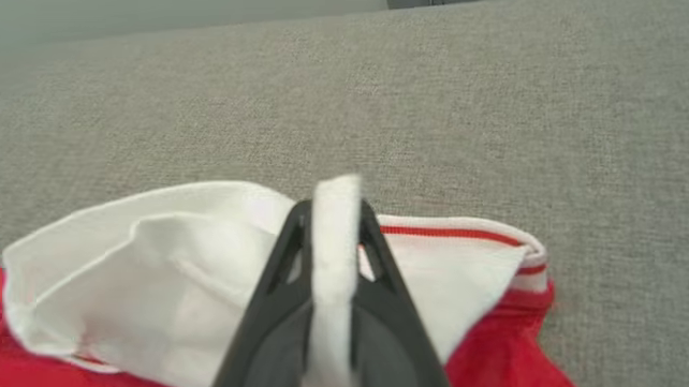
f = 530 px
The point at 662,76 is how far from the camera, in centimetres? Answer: approx. 21.5 cm
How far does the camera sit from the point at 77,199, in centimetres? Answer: approx. 24.7 cm
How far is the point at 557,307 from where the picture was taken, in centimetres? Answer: approx. 16.3 cm
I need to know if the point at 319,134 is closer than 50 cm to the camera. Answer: yes
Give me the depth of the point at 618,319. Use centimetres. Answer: approx. 15.7 cm
